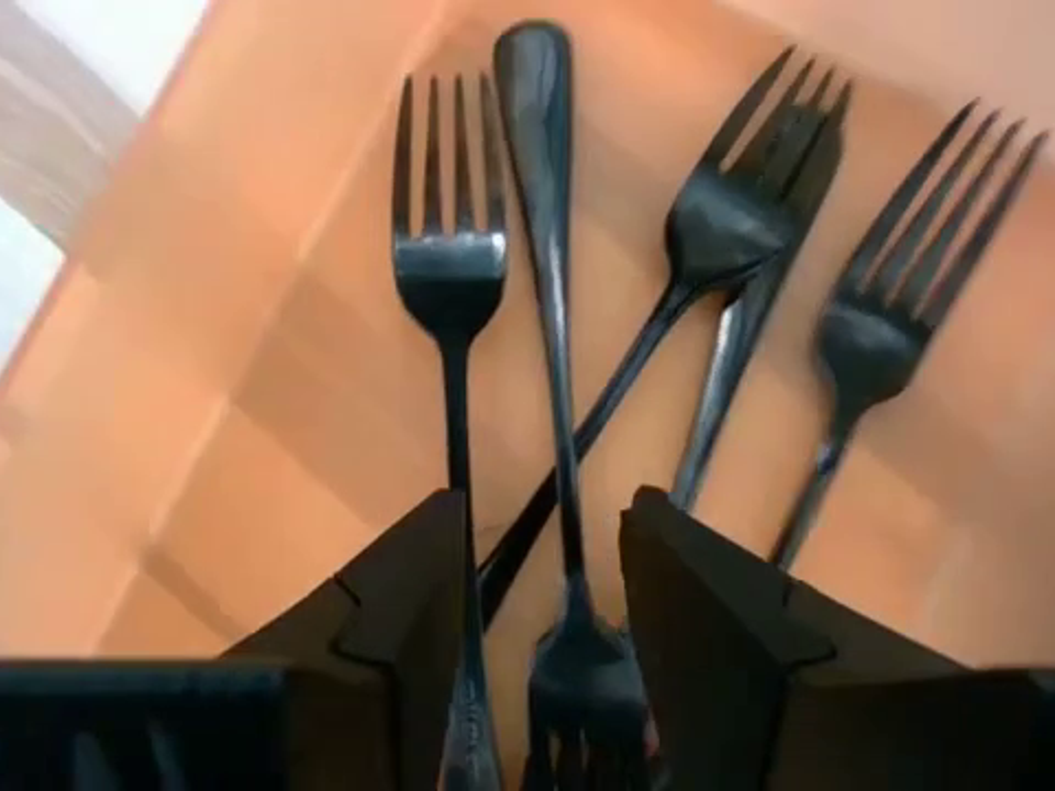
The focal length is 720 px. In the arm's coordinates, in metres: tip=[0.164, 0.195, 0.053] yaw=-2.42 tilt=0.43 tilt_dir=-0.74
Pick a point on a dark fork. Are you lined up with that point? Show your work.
Dark fork: at (897, 288)
Spot straight below the gripper: (529, 494)
Error right in the image: about 0.090 m
Error up in the image: about 0.049 m
Image right, in the arm's axes = (cos(yaw), sin(yaw)) = (cos(-2.42), sin(-2.42)) = (-0.751, -0.661)
Image up, in the arm's axes = (-sin(yaw), cos(yaw)) = (0.661, -0.751)
Move = error right * image right + error up * image up = 0.090 * (-0.751, -0.661) + 0.049 * (0.661, -0.751) = (-0.035, -0.096) m
New position = tip + move = (0.164, 0.195) + (-0.035, -0.096) = (0.129, 0.099) m
Length of the move = sqrt((-0.035)^2 + (-0.096)^2) = 0.102 m
Lined up (within 0.02 m)? 0.102 >= 0.02, so no
